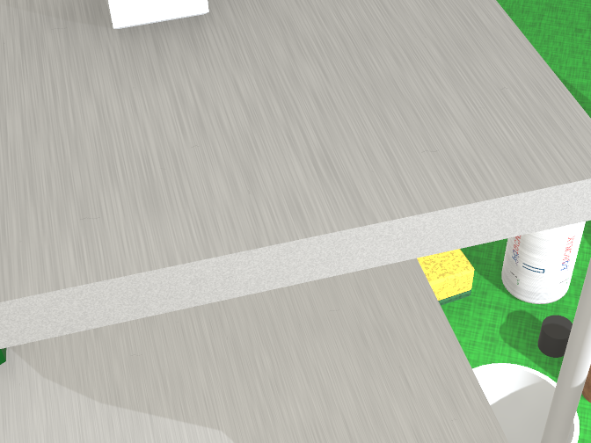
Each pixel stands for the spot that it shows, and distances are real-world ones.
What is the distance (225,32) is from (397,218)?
0.353 feet

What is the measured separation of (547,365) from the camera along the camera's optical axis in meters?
0.697

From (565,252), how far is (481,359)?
10.0cm

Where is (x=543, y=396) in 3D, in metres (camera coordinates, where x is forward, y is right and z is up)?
(0.578, 0.152, -0.107)

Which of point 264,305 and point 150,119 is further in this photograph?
point 264,305

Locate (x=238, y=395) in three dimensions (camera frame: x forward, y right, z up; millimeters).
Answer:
(442, -26, -81)

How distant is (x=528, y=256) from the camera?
70.4cm

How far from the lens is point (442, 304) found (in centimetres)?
74.1

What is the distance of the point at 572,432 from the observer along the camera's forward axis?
1.795ft

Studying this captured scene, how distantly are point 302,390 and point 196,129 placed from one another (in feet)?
0.622

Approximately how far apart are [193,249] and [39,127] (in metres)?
0.075

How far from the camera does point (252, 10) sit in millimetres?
339

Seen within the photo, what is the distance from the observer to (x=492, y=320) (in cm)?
73.0

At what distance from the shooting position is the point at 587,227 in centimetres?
79.9

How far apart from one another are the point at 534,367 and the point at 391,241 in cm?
46.7

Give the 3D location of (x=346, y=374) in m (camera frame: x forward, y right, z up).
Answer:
(0.449, 0.024, -0.073)

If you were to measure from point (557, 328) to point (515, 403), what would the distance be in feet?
0.386

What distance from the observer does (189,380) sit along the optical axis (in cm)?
45.0

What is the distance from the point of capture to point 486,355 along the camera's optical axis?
706 millimetres
